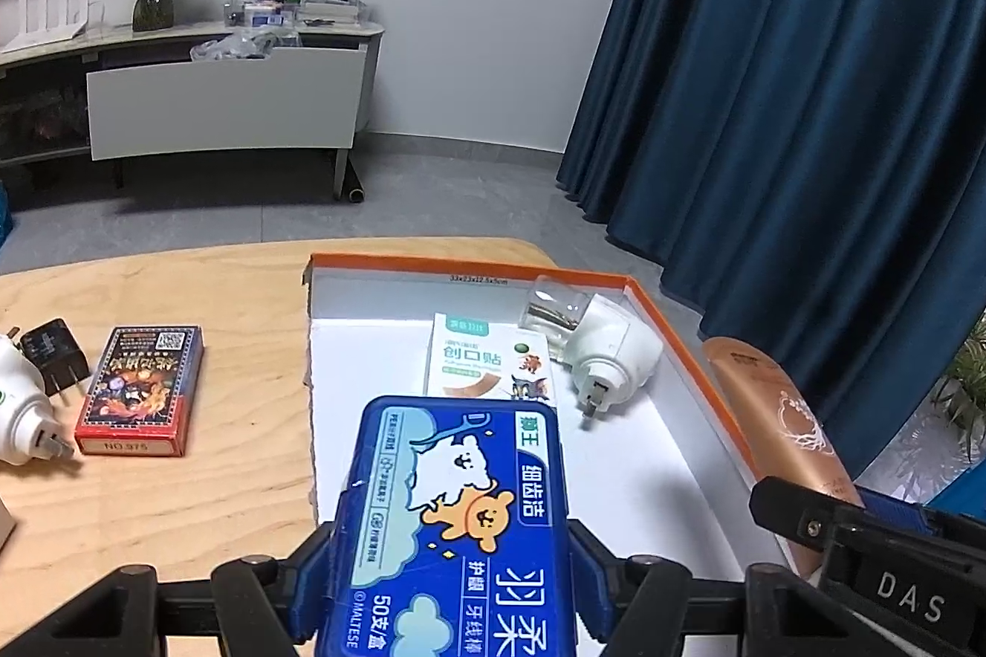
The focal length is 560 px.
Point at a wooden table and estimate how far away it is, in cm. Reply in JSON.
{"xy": [157, 494], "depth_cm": 24.1}
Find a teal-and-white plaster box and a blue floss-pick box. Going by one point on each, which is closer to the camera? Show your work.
Teal-and-white plaster box: pixel (484, 360), depth ≈ 30.3 cm
Blue floss-pick box: pixel (455, 524), depth ≈ 13.3 cm
Compare the depths: 13.3 < 30.3
Closer to the camera: blue floss-pick box
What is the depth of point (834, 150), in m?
0.820
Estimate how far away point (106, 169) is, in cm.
126.9
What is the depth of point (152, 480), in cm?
24.6
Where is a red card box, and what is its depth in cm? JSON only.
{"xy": [143, 390], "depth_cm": 26.1}
